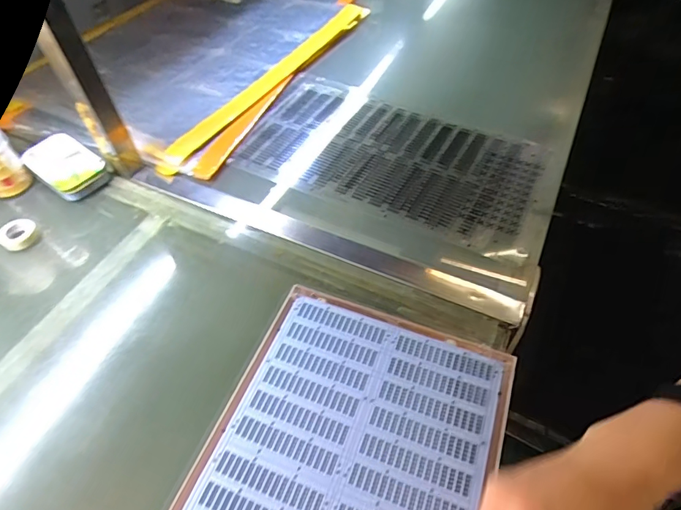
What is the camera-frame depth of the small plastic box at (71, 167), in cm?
55.2
